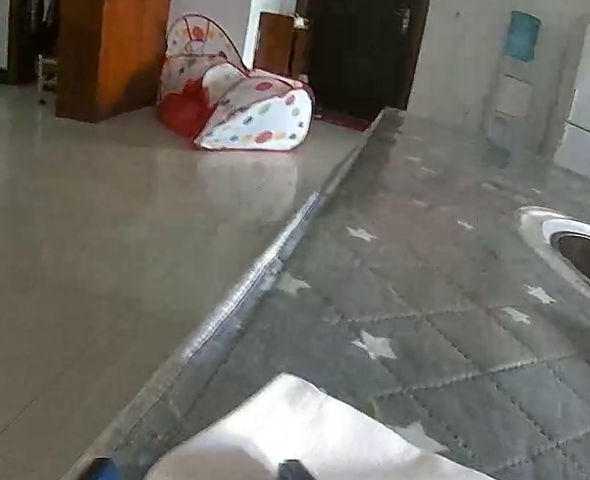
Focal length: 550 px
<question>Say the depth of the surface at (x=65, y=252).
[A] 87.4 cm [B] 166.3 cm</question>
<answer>B</answer>
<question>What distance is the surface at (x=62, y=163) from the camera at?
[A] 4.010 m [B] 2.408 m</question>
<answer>B</answer>
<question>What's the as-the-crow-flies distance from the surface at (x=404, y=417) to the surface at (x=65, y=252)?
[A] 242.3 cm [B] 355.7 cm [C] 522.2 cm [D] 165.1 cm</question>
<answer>D</answer>
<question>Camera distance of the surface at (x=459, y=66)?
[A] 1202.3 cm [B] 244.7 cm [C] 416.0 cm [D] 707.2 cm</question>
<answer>C</answer>
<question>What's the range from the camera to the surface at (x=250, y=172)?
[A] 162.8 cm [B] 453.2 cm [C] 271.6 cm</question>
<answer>C</answer>
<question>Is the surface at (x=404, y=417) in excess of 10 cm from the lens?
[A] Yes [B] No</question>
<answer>A</answer>
